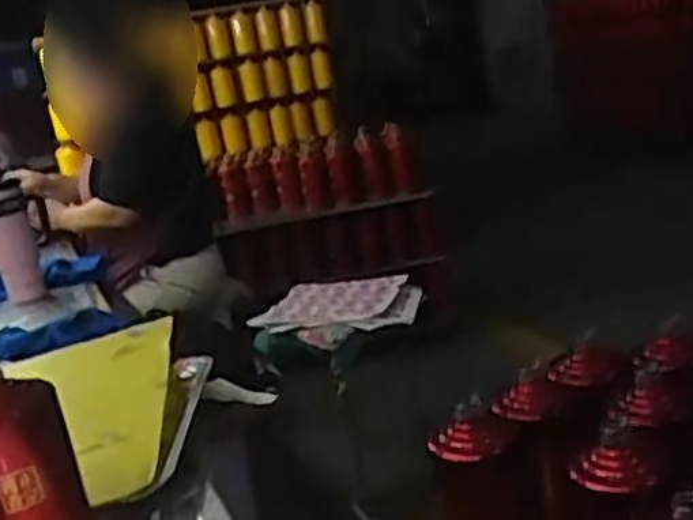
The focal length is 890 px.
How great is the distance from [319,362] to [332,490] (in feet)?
1.48

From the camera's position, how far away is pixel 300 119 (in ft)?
8.78

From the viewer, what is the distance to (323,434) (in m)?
2.20

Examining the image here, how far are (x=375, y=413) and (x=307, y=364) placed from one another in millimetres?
312

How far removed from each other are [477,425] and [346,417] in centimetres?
143.2

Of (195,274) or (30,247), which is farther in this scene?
(195,274)

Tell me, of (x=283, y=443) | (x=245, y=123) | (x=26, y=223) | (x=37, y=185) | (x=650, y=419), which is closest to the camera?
(x=650, y=419)

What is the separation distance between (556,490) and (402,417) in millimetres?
1435

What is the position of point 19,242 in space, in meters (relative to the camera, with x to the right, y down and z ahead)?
(-0.545, -0.028, 1.495)

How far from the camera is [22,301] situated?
5.120 ft

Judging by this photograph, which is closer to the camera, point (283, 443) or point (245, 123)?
point (283, 443)

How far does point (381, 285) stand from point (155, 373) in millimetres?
1176

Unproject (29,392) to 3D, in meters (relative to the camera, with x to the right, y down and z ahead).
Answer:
(-0.226, 0.095, 0.640)

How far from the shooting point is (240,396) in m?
1.09

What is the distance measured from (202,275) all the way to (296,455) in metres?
0.50

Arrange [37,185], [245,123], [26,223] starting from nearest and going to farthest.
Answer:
[26,223] → [37,185] → [245,123]

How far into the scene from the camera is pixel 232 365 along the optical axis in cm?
201.5

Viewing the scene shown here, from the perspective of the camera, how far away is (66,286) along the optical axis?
1586 millimetres

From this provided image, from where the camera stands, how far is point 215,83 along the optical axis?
7.832 feet

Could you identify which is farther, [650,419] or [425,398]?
[425,398]

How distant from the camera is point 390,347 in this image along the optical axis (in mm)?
2075

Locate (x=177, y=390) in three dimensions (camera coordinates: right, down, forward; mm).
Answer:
(-196, 151, 1034)

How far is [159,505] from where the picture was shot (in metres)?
0.78
